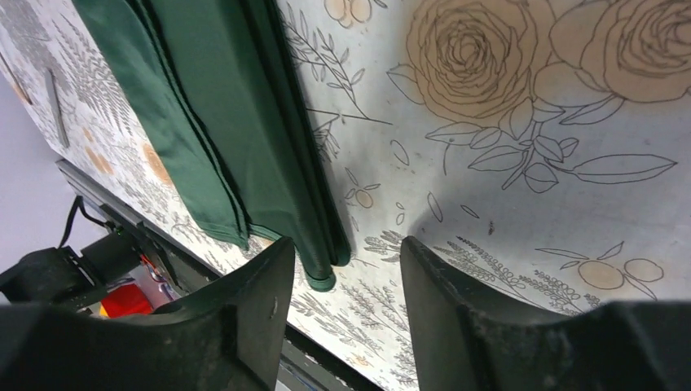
Prompt: Compared with the spot at (46, 76), is the spot at (248, 265) farther from the camera? Yes or no?
Response: no

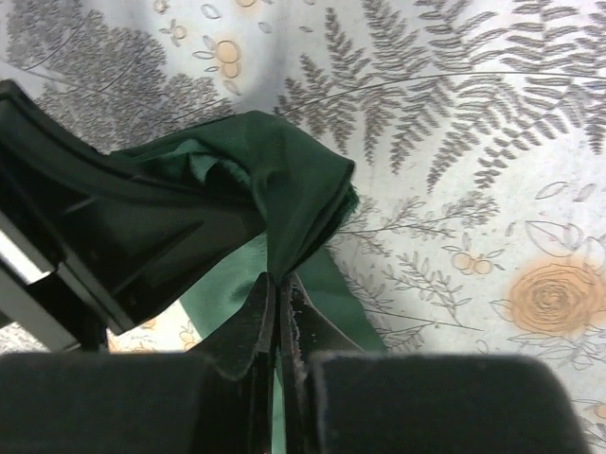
Prompt: Compared with the spot at (394, 95), is the spot at (40, 208) farther from the camera? Yes or no?
Response: no

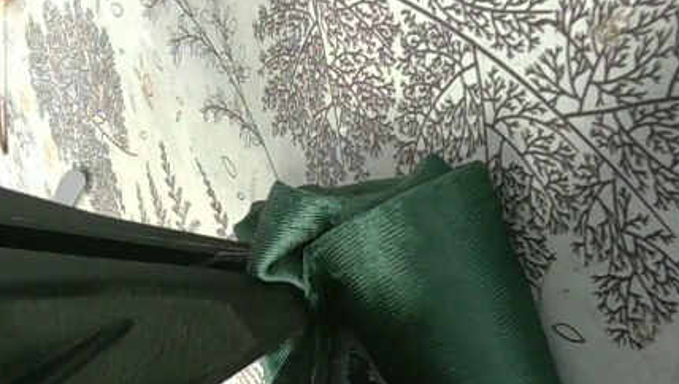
Prompt: Compared with the spot at (510, 35), is the spot at (221, 180) farther from the camera? Yes or no?
Response: yes

